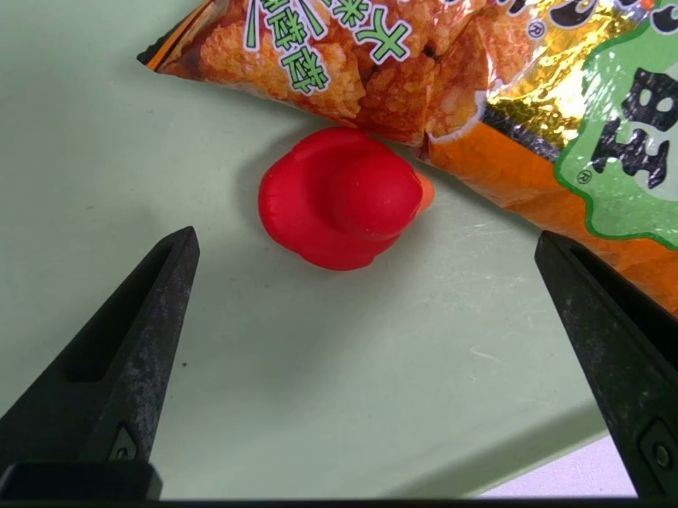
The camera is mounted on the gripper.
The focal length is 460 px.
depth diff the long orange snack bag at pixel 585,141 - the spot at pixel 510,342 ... -5.3 centimeters
